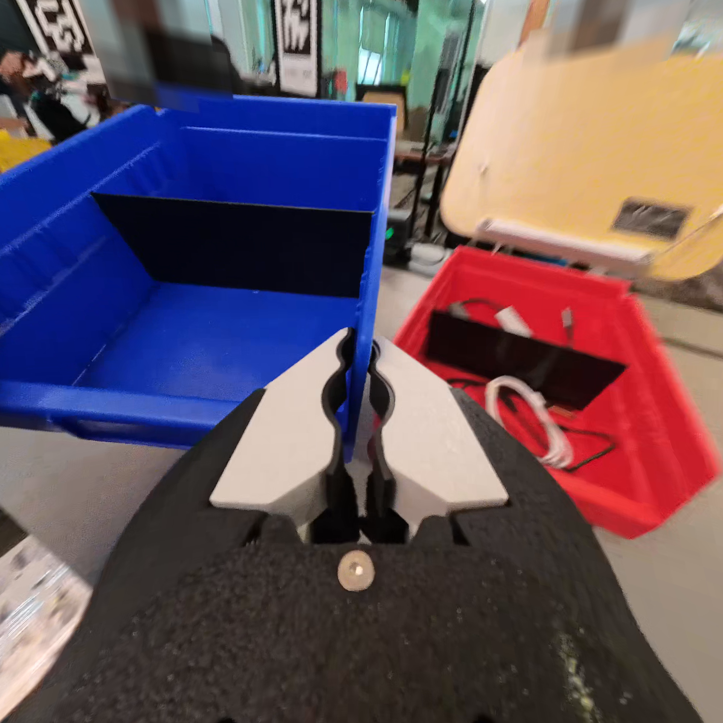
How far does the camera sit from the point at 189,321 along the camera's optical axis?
242mm

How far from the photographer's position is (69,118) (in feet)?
2.939

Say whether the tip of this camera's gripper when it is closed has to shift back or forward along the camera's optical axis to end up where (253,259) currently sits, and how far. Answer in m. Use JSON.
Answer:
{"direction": "forward", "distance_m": 0.086}

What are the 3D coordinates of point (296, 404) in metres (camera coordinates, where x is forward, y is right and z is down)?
(0.089, -0.019, 0.013)

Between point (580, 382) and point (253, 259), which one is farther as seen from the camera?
point (580, 382)

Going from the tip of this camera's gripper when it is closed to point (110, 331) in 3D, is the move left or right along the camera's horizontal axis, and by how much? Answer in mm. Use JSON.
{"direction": "left", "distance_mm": 188}

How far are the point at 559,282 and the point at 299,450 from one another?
17.31 inches

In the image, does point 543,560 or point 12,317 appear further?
point 12,317

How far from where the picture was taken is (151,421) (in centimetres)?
13.2

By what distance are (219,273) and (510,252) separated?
74.8 centimetres

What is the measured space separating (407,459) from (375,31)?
282.32 inches

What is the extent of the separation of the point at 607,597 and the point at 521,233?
0.444 meters

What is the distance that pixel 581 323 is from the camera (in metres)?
0.401

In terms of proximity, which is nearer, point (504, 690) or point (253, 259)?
point (504, 690)

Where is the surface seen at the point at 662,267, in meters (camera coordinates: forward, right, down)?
(0.374, 0.371, -0.116)

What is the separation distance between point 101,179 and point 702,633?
512 millimetres

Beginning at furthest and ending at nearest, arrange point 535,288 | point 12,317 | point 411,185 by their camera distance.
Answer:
point 411,185, point 535,288, point 12,317

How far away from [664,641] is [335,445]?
28.2 cm

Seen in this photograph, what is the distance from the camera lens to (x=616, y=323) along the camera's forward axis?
346 mm

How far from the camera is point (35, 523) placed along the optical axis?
0.722ft

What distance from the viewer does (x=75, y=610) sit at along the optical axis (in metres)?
0.689

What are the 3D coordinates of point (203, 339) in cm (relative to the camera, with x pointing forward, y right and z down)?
(23.1, -12.0, -1.7)

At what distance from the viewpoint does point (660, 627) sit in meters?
0.199

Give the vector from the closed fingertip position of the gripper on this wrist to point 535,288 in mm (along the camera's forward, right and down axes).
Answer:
(257, 235, -84)

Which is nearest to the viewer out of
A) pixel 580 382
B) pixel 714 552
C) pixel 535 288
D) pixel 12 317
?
pixel 12 317

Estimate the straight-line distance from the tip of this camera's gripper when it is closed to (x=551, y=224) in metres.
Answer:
0.401

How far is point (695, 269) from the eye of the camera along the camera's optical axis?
0.363 m
